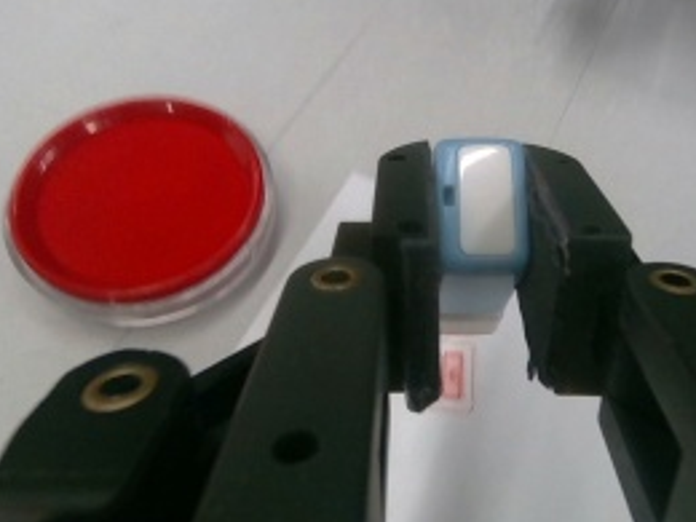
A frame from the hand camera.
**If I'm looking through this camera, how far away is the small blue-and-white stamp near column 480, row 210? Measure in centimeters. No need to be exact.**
10 cm

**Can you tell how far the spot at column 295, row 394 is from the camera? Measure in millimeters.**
61 mm

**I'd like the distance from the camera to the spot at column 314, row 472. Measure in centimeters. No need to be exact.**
5 cm

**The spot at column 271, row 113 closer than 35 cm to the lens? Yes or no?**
yes

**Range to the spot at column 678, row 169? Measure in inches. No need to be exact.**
8 in

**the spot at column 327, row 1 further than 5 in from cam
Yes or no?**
yes

